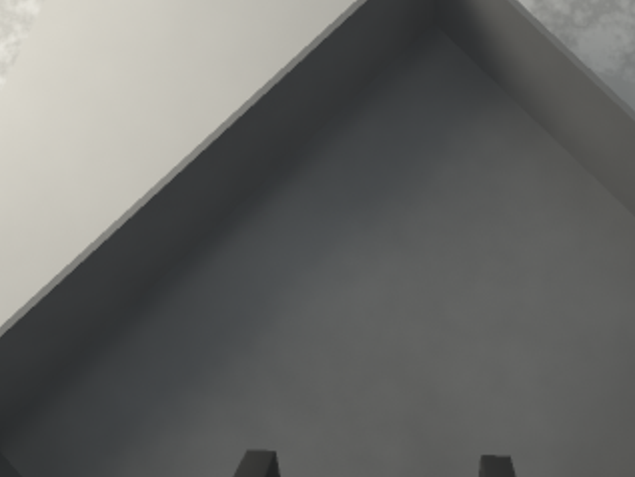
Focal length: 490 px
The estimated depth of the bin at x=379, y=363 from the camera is 23.6 cm.
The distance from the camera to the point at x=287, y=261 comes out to 25.4 cm.
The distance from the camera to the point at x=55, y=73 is 30.0 cm.
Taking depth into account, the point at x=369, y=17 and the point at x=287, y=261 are 12.0 cm apart.
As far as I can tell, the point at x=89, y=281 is 22.3 cm from the camera.
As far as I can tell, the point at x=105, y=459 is 25.9 cm from the camera.
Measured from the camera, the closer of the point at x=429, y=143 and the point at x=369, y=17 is the point at x=369, y=17.
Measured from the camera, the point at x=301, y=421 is 24.0 cm away.
